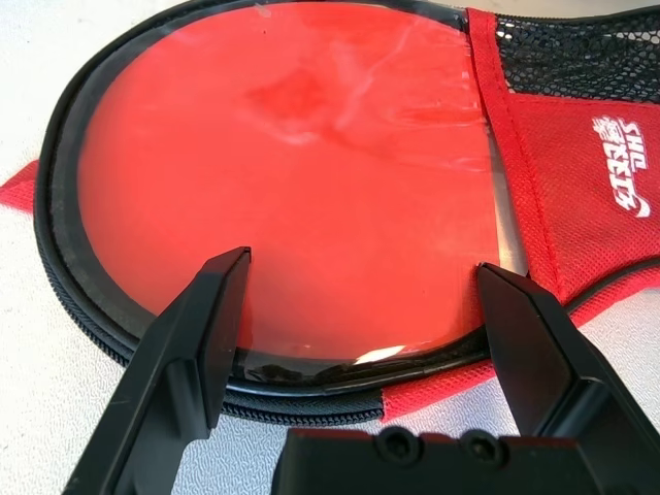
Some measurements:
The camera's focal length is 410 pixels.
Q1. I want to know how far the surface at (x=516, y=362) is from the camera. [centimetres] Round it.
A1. 10 cm.

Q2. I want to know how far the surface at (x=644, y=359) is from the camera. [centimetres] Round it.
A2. 13 cm.

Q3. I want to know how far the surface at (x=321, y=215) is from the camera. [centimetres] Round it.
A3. 13 cm.

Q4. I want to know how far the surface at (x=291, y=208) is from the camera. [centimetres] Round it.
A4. 13 cm.

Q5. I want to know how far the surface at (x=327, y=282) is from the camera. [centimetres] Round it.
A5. 12 cm.

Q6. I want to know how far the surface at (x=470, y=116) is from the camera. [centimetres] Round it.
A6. 15 cm.

